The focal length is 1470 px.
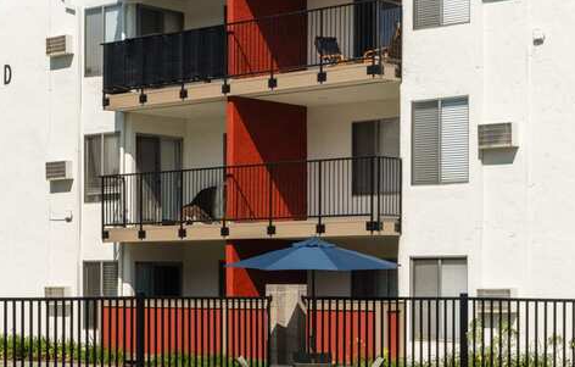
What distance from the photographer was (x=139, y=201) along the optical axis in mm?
33558

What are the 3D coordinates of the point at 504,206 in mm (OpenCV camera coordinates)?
(3948, 420, 26751)

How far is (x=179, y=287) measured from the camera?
35360 mm

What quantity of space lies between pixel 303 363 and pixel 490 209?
28.7 ft

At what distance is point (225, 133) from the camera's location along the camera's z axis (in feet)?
110

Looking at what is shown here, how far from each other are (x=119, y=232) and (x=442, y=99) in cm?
923

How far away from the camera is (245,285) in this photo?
3111cm

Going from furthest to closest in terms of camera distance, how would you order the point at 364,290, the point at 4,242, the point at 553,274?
the point at 4,242
the point at 364,290
the point at 553,274

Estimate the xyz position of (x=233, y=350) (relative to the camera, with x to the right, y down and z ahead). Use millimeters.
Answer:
(-785, 2416, 21315)

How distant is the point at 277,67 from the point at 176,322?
1152cm

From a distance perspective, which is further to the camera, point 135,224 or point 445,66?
point 135,224

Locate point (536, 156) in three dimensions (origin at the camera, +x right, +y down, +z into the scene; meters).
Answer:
(4.45, -0.48, 26.32)

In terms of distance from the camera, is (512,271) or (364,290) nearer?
(512,271)

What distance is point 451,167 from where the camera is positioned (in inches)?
1094

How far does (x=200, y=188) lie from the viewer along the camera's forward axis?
33998mm

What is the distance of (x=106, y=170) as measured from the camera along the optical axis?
34967mm

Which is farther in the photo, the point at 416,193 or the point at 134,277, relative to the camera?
the point at 134,277

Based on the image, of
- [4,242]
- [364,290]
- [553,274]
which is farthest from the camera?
[4,242]

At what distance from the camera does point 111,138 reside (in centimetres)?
3482

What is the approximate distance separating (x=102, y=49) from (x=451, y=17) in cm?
994

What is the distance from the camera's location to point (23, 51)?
121ft

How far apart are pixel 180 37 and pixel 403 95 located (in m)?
6.41

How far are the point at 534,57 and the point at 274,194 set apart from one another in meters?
7.43
